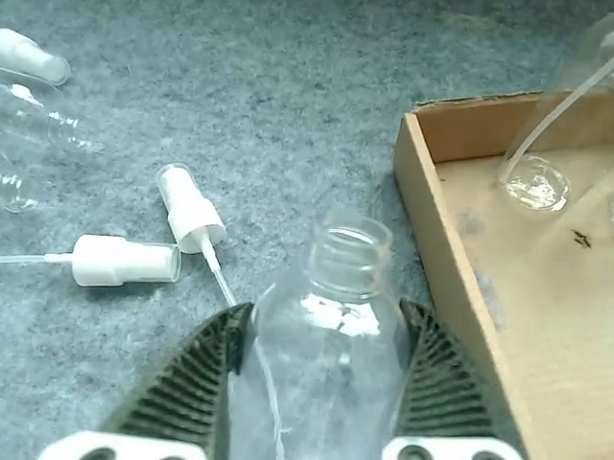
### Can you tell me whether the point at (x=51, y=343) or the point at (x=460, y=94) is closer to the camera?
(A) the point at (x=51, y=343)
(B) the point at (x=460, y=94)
A

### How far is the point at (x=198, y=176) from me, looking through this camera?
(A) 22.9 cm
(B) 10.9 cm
A

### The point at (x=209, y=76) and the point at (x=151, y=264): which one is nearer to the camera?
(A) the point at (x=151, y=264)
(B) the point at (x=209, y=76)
A

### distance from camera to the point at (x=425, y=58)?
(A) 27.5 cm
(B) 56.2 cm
A

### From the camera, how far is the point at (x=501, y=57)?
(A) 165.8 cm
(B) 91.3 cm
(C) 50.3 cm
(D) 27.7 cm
D

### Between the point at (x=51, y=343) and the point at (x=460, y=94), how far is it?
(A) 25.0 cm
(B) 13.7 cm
A

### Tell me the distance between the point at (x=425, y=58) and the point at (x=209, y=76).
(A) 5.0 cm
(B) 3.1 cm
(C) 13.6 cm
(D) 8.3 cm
C

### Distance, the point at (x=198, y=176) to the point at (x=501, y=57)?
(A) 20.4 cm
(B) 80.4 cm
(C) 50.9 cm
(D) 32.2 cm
A

